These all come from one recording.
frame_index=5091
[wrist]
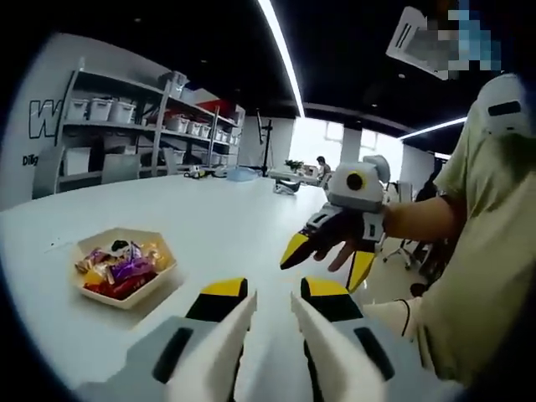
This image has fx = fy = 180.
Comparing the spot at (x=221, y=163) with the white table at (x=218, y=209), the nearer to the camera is the white table at (x=218, y=209).
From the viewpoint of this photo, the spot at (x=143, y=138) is seven feet away.
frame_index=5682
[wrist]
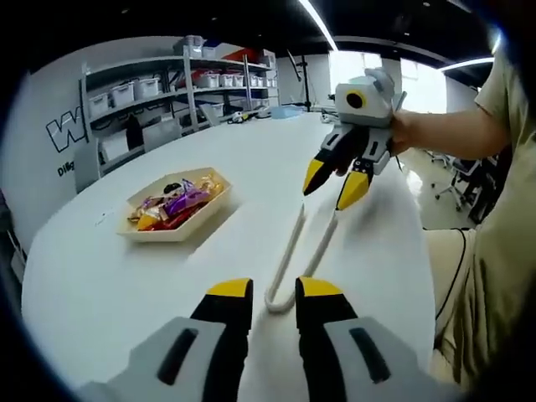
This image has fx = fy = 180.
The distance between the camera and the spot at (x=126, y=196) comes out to one foot.
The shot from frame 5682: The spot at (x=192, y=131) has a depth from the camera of seven feet.
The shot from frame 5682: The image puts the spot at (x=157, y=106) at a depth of six feet.
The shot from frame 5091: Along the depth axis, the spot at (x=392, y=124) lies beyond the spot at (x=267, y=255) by eleven feet.
